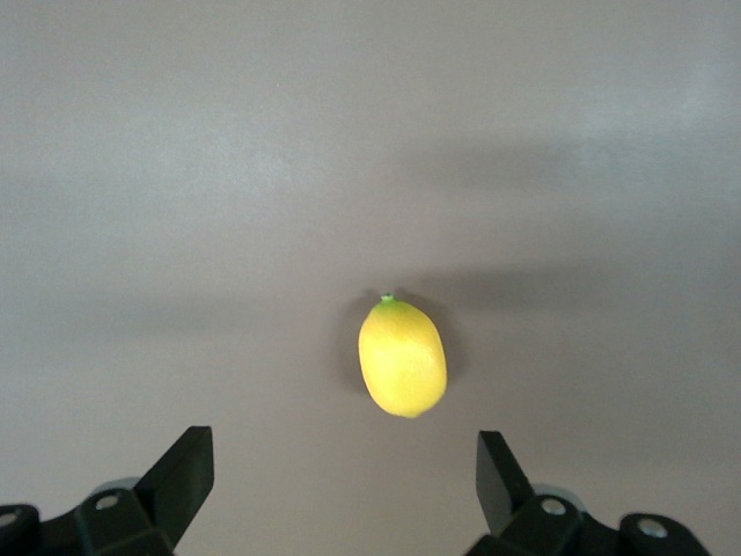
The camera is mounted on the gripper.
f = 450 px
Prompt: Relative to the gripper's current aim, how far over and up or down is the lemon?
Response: right 28 mm, up 6 mm

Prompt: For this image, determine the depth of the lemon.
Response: 307 mm

